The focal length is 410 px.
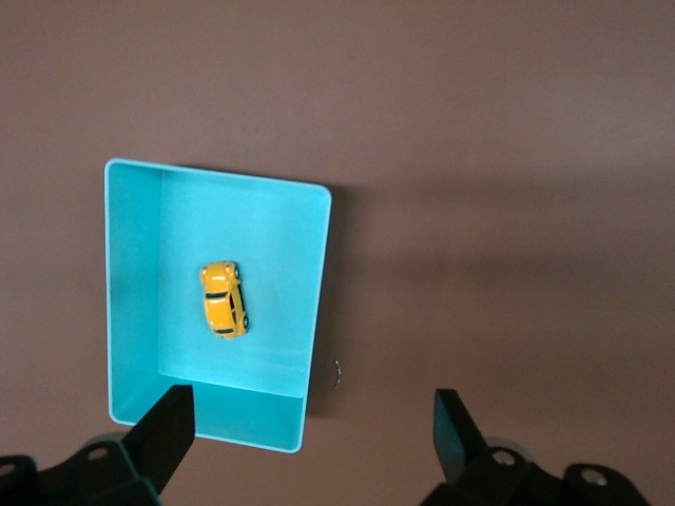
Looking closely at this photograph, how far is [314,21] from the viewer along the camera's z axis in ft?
1.548

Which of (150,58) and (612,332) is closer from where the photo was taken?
(150,58)

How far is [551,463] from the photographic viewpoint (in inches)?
22.75

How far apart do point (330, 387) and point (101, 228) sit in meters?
0.382

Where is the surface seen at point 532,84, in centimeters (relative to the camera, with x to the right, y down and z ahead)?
(22.1, -20.0, 46.9)

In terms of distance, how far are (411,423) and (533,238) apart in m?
0.303

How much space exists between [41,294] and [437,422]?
0.633m

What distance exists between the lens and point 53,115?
51.9 cm

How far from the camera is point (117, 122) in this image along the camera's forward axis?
1.690 ft

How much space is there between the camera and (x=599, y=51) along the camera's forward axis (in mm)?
456

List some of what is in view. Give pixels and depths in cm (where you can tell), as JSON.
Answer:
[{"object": "car", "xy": [225, 299], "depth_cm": 51.7}, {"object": "bin", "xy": [322, 274]}]

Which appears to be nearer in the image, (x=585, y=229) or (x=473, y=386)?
(x=585, y=229)

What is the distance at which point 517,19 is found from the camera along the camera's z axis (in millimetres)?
455

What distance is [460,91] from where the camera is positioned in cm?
47.7

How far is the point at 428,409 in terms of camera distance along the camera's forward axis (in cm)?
57.4

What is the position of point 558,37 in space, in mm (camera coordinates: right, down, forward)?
(245, -248, 456)

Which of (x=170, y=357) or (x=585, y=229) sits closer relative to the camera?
(x=585, y=229)

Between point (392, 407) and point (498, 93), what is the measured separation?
431 millimetres
